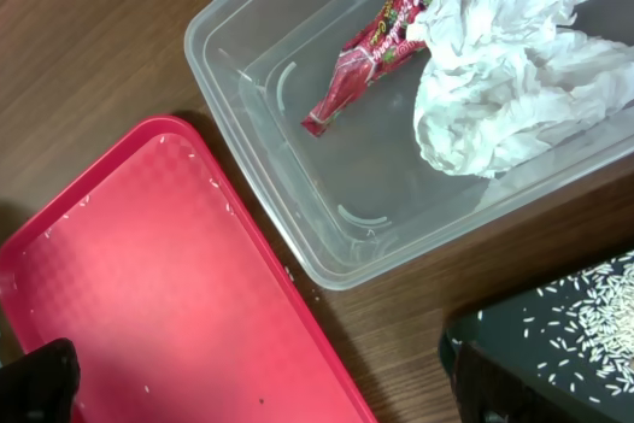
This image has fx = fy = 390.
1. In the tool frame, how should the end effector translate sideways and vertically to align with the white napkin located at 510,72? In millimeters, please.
Aligning the claw with the white napkin located at 510,72 in the gripper's frame takes 159 millimeters right and 51 millimeters up.
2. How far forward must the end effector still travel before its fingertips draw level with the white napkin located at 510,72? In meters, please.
Moving straight along its axis, the tool tip reaches the level of the white napkin located at 510,72 after 0.20 meters.
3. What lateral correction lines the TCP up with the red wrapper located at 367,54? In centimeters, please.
Measured sideways from the fingers, the position of the red wrapper located at 367,54 is 7 centimeters right.
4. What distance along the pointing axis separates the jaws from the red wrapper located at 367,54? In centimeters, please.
The forward offset of the red wrapper located at 367,54 from the gripper's fingertips along the approach axis is 23 centimeters.
